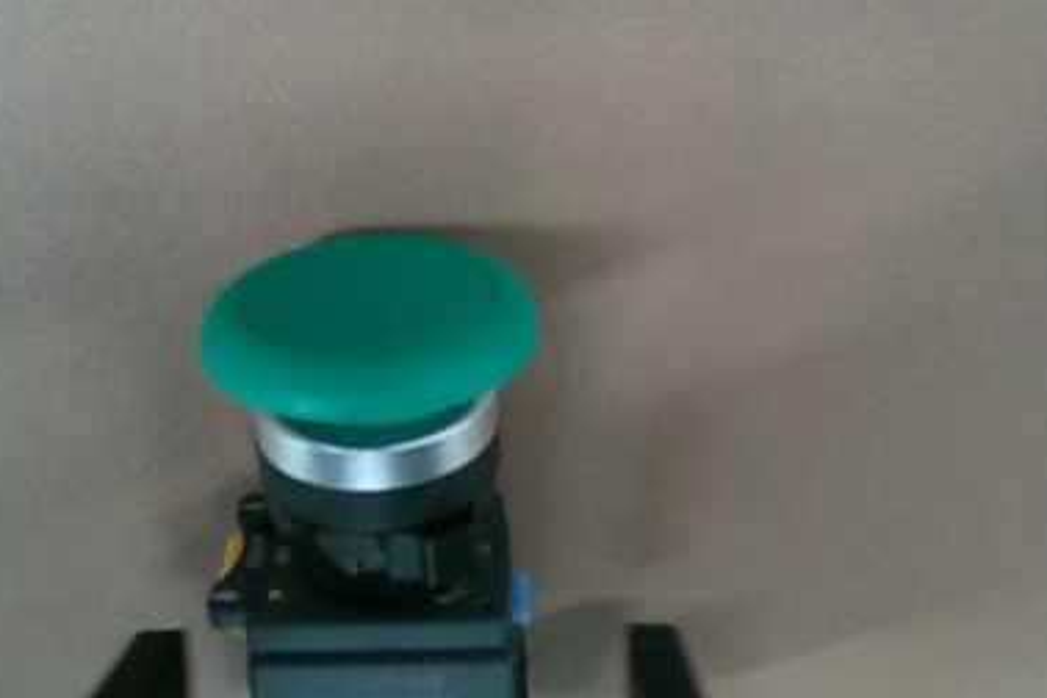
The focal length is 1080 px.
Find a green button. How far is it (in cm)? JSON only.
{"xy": [378, 333], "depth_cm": 11.7}
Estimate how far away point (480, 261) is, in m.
0.128
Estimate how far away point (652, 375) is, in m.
0.146
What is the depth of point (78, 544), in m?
0.153
